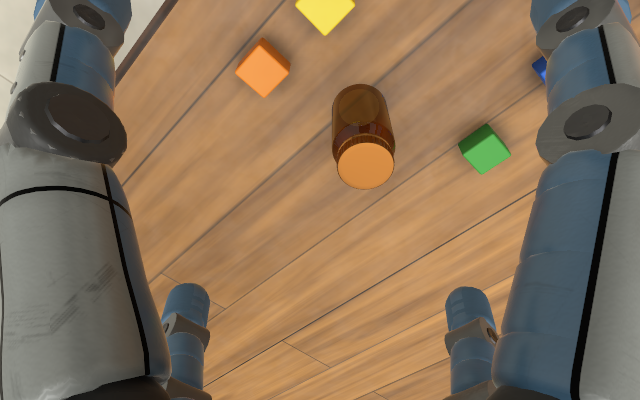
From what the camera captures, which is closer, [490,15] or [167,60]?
[490,15]

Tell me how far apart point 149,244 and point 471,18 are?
56.5cm

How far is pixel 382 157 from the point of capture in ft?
1.363

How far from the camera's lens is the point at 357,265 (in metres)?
0.704

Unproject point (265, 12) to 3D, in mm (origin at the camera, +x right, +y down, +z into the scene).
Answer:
(-59, -204, 458)

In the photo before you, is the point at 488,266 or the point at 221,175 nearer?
the point at 221,175

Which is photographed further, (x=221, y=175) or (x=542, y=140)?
(x=221, y=175)

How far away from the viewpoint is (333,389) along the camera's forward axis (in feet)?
3.161

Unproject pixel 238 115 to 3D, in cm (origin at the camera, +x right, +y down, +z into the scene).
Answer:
(-10.4, -10.8, 53.6)

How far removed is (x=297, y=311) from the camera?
786 millimetres

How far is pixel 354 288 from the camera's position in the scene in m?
0.741

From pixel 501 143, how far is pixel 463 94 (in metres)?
0.077

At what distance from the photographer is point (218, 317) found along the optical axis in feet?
2.633

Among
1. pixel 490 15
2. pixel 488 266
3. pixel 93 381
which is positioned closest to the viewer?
pixel 93 381

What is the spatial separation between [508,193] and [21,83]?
0.626 m

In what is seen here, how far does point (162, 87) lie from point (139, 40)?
0.241 ft

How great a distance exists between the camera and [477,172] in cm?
58.2

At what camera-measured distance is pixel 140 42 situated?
1.741 ft

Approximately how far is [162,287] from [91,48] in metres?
0.743

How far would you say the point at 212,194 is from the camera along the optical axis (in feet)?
2.023

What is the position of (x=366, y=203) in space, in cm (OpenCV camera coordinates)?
(6.9, 0.5, 62.1)

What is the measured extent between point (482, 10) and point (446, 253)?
1.220ft

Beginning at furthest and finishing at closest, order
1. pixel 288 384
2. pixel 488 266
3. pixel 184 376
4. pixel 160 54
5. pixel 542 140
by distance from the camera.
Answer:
pixel 288 384
pixel 488 266
pixel 160 54
pixel 184 376
pixel 542 140
